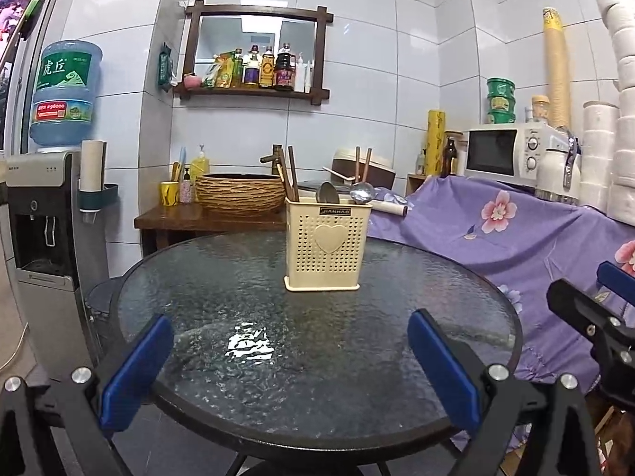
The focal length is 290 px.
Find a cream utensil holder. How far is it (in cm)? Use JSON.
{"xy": [325, 235], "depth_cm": 48.6}
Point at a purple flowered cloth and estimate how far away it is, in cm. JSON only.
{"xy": [525, 242], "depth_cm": 66.8}
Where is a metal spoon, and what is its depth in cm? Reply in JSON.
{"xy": [325, 195], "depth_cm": 52.6}
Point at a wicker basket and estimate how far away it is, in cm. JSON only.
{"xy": [225, 193], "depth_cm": 103.5}
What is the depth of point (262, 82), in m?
1.27
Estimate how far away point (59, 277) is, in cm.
75.2
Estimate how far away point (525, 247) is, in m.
0.65
